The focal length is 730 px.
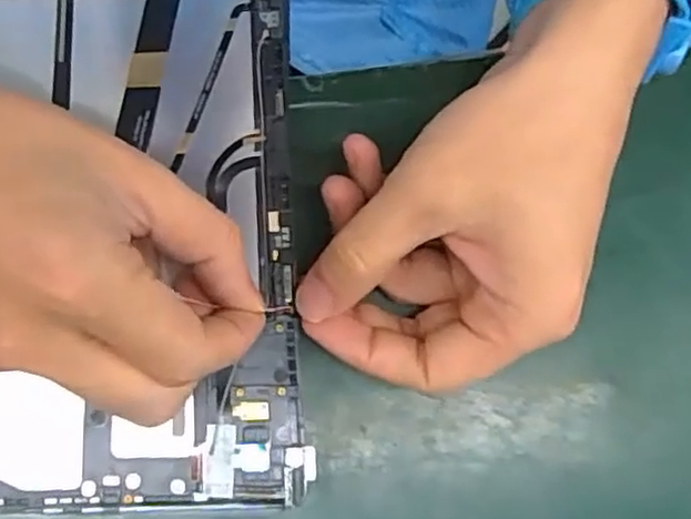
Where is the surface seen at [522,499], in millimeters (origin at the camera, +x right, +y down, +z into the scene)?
(61, 85, 295)

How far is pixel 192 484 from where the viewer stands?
0.824ft

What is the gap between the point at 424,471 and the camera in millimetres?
289

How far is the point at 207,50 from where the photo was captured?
27.7 centimetres

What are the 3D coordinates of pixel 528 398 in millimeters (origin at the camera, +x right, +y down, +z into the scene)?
(65, 50, 298)

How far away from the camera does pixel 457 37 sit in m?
0.504

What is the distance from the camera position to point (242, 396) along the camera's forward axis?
0.843 ft

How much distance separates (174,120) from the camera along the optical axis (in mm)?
270

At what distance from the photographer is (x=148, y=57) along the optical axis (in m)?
0.272

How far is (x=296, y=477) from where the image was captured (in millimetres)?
254

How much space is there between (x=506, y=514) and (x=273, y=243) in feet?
0.427

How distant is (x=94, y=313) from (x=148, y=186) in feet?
0.177

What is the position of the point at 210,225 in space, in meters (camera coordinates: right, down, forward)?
(-0.045, -0.012, 0.231)

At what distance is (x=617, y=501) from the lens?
0.300 m
